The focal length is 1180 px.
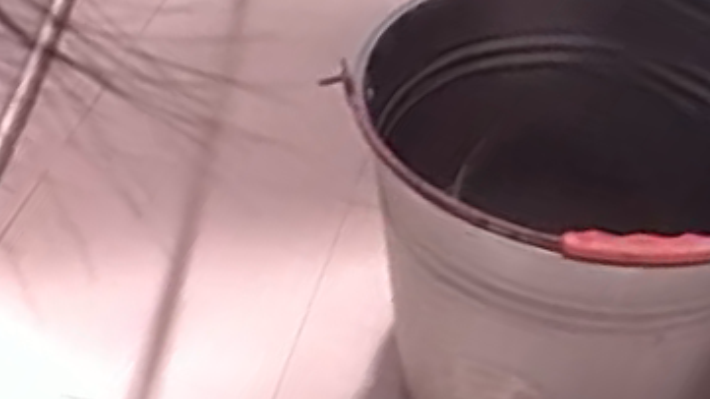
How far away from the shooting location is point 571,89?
90.6 centimetres

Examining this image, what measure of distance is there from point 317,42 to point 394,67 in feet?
1.425

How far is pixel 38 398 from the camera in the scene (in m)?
0.962

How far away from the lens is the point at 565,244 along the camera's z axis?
651 mm

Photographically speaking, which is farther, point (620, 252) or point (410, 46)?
point (410, 46)

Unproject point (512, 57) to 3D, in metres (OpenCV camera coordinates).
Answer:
(0.121, -0.109, 0.908)

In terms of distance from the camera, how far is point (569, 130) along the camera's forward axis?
905mm

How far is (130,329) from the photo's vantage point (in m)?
1.009

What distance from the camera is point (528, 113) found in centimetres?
92.2

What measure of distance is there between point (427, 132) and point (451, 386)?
215mm

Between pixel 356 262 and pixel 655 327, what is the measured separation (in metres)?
0.412

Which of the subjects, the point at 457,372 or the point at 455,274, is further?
the point at 457,372

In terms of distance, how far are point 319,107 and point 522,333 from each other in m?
0.578

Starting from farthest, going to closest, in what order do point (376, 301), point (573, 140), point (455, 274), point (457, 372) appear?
point (376, 301), point (573, 140), point (457, 372), point (455, 274)

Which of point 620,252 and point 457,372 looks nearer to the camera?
point 620,252

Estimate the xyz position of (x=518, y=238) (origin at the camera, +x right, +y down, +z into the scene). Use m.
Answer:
(0.092, 0.022, 0.664)

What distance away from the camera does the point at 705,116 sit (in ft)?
2.814

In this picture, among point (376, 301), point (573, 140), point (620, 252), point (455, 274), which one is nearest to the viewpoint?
point (620, 252)

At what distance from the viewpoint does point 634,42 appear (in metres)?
0.865

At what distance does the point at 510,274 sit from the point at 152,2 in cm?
70.6

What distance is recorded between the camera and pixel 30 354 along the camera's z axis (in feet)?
3.221

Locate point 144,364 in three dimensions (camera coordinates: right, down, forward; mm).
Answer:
(-177, 139, 991)

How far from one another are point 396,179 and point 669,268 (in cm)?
17.5
